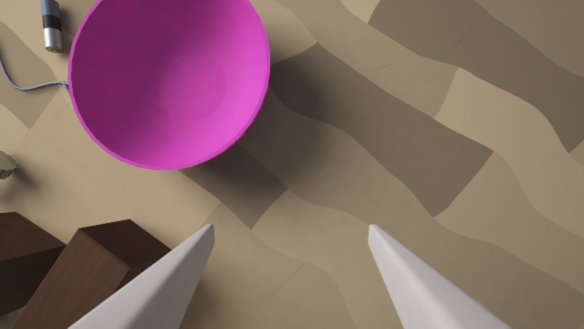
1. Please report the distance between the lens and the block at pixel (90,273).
roughly 21.2 cm
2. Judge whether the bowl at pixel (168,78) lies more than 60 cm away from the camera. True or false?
false
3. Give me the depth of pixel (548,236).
roughly 25.0 cm
